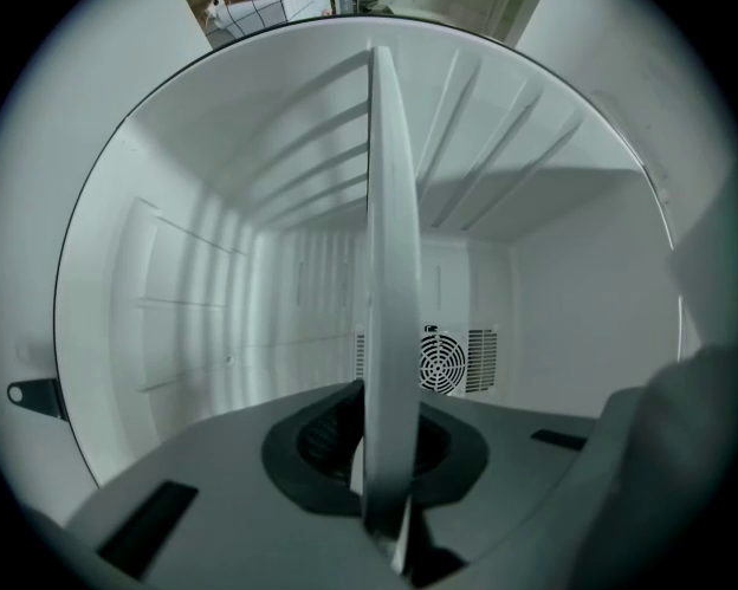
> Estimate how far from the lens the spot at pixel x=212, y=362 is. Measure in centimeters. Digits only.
14.7
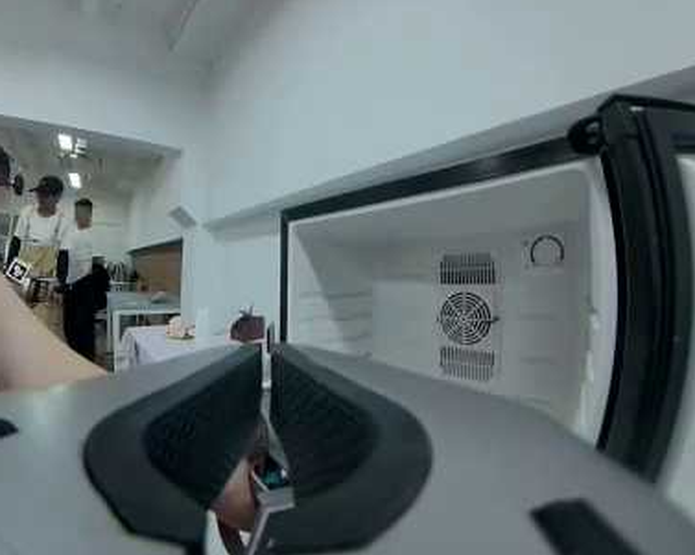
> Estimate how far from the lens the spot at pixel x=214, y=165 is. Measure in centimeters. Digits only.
178.9
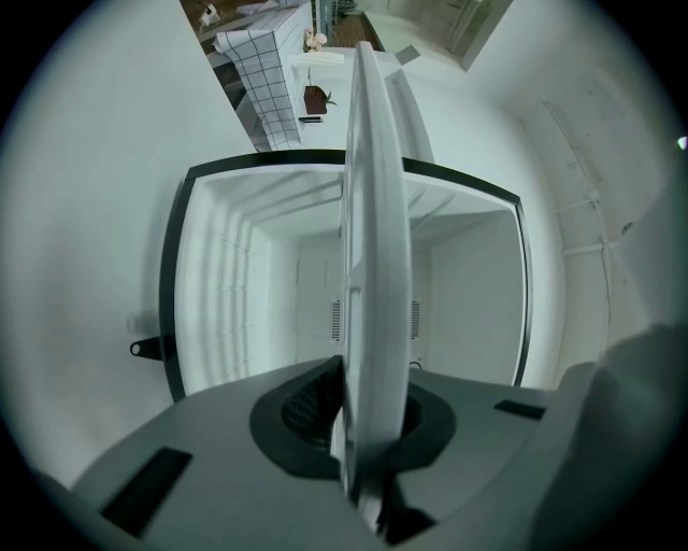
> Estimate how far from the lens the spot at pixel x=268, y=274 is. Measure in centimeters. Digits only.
32.5
